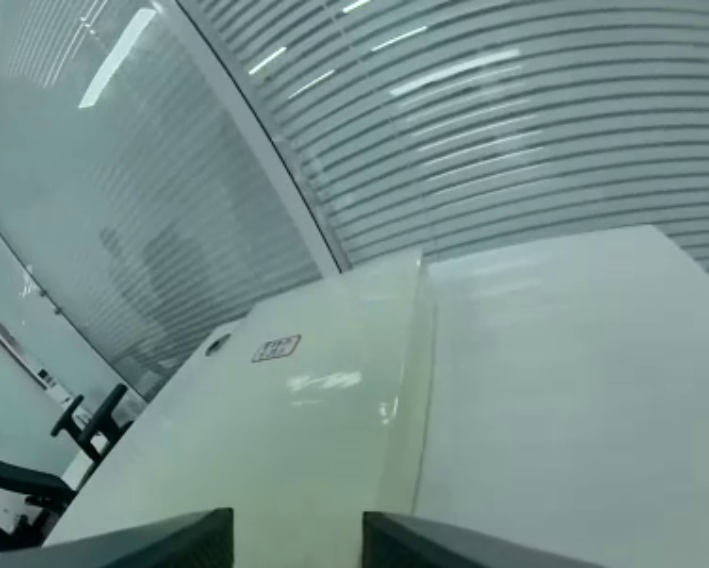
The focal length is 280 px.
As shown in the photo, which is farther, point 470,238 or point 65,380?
point 65,380

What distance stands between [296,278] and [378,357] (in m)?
0.379

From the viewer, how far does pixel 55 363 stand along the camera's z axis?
0.939 metres

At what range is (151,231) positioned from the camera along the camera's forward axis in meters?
0.518

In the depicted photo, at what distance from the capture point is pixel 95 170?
18.13 inches

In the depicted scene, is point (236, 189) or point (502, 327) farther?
point (236, 189)

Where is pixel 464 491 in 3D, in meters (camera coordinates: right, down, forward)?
(0.064, 0.105, 0.123)

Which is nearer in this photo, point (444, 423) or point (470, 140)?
point (444, 423)

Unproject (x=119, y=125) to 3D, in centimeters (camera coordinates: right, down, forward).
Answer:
(-40.7, -32.4, 41.3)

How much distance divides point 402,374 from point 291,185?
1.193ft

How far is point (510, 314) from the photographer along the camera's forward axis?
237 mm

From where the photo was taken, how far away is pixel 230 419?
0.534 feet

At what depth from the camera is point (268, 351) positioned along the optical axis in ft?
0.737

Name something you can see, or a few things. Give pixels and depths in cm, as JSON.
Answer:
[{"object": "sheet", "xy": [304, 427], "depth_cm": 13.5}]

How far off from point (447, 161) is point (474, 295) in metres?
0.203

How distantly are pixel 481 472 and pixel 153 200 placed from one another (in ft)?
2.099

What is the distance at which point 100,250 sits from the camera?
563 millimetres

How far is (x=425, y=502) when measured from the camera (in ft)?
0.409
